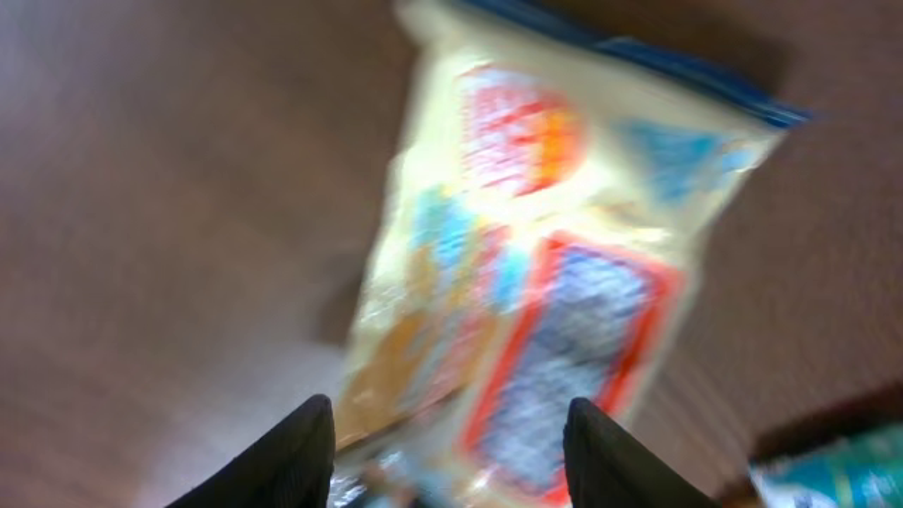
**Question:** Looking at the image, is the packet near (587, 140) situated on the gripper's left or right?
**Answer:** right

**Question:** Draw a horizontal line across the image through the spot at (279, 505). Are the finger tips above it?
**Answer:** yes

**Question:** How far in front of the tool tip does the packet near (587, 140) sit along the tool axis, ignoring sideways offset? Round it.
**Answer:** 10 cm

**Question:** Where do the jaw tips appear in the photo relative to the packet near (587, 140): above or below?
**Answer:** below

